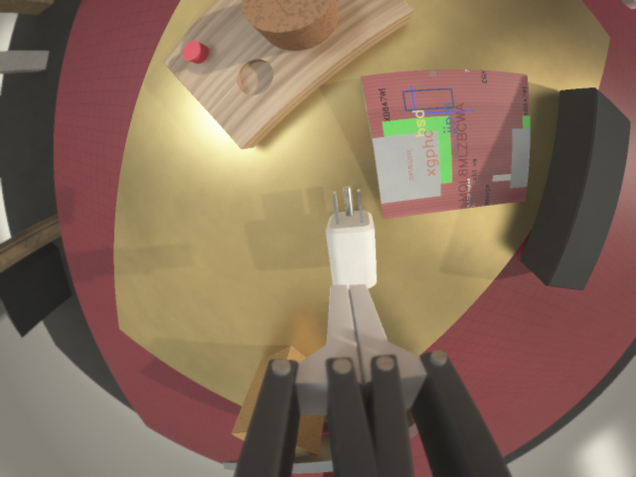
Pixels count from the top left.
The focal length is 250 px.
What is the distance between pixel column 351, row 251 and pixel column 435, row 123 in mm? About 85 mm.
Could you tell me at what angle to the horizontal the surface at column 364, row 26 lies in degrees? About 0 deg.
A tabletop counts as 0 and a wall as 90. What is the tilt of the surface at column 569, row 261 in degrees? About 0 deg.
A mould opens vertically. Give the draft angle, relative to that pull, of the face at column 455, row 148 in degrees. About 82 deg.
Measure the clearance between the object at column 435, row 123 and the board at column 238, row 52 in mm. About 13 mm.
